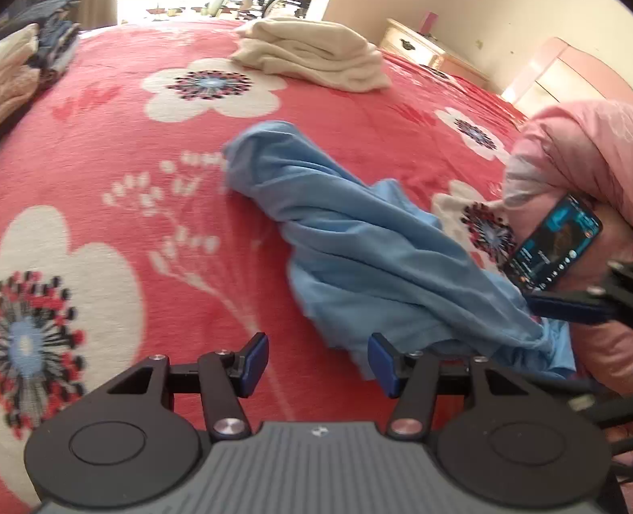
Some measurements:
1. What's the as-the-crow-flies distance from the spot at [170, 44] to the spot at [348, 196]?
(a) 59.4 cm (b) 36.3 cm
(a) 59.4 cm
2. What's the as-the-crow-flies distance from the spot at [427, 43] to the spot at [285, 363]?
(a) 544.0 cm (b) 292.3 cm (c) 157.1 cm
(c) 157.1 cm
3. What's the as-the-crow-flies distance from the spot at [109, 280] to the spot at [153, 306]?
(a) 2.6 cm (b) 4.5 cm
(b) 4.5 cm
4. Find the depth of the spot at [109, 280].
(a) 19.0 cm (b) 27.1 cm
(a) 19.0 cm
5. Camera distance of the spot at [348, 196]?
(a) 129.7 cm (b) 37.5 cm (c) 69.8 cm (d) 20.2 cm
(d) 20.2 cm
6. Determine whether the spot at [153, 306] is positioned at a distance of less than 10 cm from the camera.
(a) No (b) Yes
(a) No
